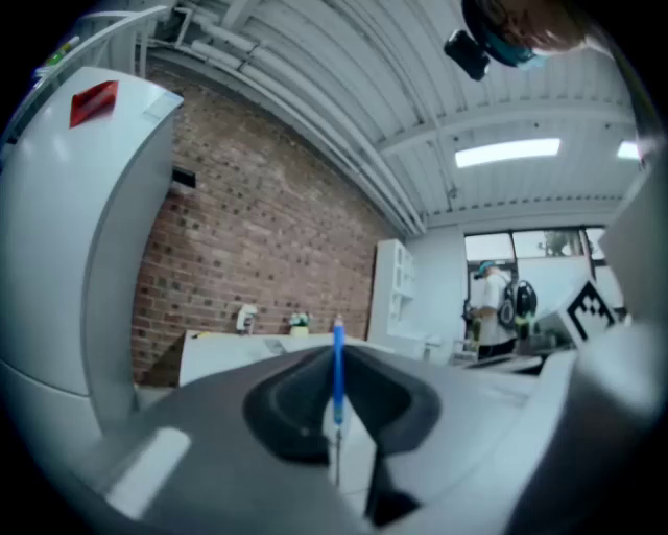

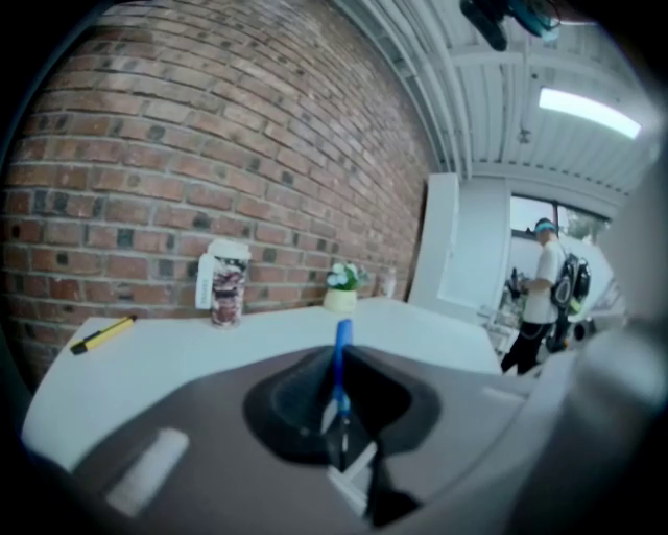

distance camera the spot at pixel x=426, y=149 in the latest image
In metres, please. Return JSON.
{"estimate_m": 1.30}
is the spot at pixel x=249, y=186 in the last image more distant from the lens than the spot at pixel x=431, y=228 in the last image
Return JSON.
{"estimate": false}
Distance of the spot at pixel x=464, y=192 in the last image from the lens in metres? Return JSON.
{"estimate_m": 1.89}
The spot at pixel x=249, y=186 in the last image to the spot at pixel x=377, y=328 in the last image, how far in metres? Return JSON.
{"estimate_m": 0.55}
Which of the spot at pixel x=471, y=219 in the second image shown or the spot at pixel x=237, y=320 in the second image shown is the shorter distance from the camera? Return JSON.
{"estimate": "spot at pixel x=237, y=320 in the second image shown"}
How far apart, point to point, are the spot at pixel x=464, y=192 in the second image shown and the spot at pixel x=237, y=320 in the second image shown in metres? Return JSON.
{"estimate_m": 3.01}
